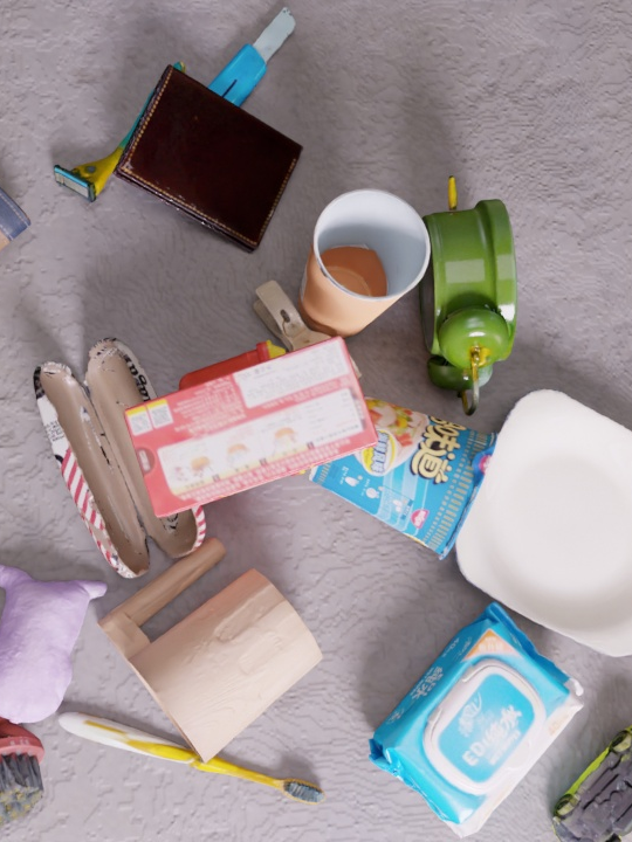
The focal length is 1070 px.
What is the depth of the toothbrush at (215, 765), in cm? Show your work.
Edges: (58, 718), (325, 795)
Real span across the line of sight ≈ 18.9 cm
Span in the image = sqrt((325 - 58)^2 + (795 - 718)^2) = 278 px
Distance = focal length * real span / span in the image = 1070 * 18.9 / 278 = 72.7 cm
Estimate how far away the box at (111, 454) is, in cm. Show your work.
Edges: (97, 342), (184, 557)
Real span across the line of sight ≈ 16.0 cm
Span in the image = sqrt((184 - 97)^2 + (557 - 342)^2) = 232 px
Distance = focal length * real span / span in the image = 1070 * 16.0 / 232 = 73.8 cm
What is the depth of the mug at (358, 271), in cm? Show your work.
Edges: (356, 189), (356, 333)
Real span across the line of sight ≈ 10.2 cm
Span in the image = 333 - 189 = 144 px
Distance = focal length * real span / span in the image = 1070 * 10.2 / 144 = 75.8 cm
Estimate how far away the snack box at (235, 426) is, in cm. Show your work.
Edges: (138, 464), (361, 387)
Real span across the line of sight ≈ 15.4 cm
Span in the image = sqrt((361 - 138)^2 + (464 - 387)^2) = 236 px
Distance = focal length * real span / span in the image = 1070 * 15.4 / 236 = 69.8 cm
